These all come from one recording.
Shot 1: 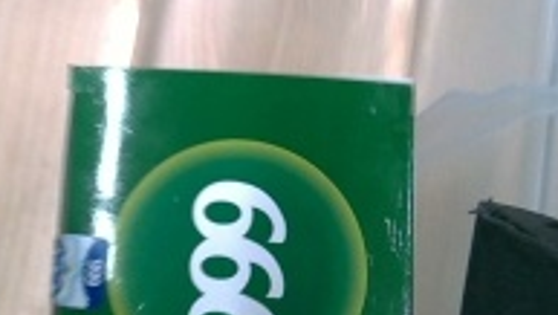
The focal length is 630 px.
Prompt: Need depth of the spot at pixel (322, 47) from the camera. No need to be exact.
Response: It's roughly 22 centimeters from the lens.

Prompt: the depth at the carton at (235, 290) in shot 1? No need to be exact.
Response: The depth is 13 centimeters.

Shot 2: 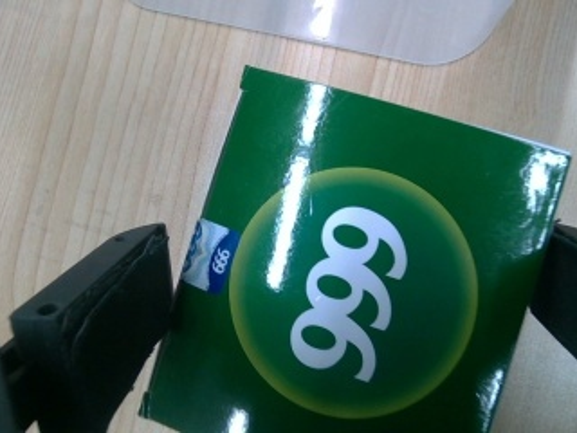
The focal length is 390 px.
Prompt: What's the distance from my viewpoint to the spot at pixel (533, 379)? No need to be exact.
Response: It's roughly 14 centimeters from the lens.

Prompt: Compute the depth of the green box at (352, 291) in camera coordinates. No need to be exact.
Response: About 9 centimeters from the camera.

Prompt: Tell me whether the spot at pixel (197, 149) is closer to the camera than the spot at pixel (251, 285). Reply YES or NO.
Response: NO

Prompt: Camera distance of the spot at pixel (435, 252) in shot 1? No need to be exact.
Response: Maybe 22 centimeters.

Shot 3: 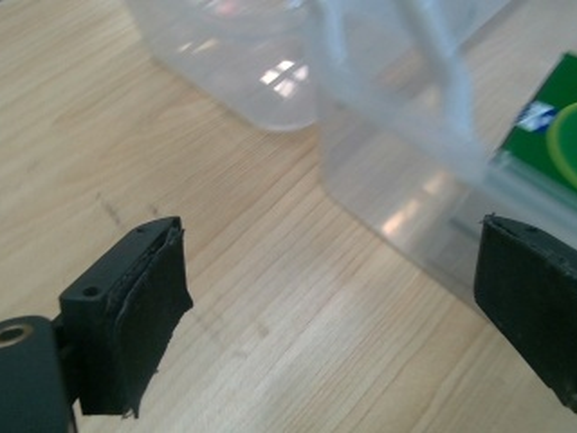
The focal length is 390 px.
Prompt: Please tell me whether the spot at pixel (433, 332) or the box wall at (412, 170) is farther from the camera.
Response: The spot at pixel (433, 332) is deeper.

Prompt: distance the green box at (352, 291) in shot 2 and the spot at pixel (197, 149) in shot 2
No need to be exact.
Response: 11 centimeters or so.

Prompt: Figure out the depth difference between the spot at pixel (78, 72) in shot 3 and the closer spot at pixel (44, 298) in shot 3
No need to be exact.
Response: About 9 centimeters.

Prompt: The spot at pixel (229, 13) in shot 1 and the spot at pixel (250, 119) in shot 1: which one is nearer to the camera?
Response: The spot at pixel (250, 119) in shot 1 is closer.

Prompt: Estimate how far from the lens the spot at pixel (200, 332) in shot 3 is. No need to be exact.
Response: That's 20 centimeters.

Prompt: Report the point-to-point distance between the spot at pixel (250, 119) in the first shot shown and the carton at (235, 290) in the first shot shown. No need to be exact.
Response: It comes to 4 centimeters.

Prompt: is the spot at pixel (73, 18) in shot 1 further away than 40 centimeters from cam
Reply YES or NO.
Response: NO

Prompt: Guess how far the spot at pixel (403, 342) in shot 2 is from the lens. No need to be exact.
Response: 8 centimeters.

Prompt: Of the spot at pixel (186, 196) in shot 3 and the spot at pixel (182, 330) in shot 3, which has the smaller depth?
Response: The spot at pixel (182, 330) in shot 3 is the nearer one.

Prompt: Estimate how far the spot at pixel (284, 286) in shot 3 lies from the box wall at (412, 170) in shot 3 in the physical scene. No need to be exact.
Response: It's about 9 centimeters.

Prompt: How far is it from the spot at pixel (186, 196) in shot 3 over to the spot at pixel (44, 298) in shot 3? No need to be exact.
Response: Roughly 10 centimeters in a straight line.

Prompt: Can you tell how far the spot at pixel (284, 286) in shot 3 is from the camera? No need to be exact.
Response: Roughly 21 centimeters from the viewpoint.

